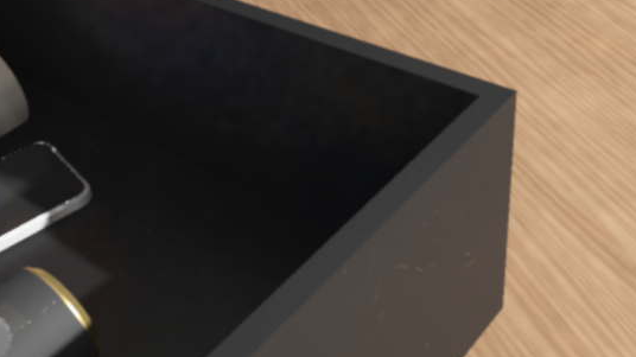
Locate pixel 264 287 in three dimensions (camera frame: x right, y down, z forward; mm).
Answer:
(-26, 52, 391)

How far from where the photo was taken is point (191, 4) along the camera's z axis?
37.8 cm

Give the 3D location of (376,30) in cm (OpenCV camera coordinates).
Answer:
(4.1, -10.5, 56.7)

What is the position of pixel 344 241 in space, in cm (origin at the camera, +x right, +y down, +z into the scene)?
(0.8, 1.9, 24.5)

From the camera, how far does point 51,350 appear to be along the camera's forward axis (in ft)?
1.067

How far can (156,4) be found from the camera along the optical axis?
1.304 ft

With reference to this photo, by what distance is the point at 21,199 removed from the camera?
447mm

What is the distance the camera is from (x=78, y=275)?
409mm

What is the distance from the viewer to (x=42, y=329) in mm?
324

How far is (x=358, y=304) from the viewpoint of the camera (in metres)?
0.255

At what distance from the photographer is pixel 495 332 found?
0.362 meters

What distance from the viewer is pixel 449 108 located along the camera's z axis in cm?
30.8
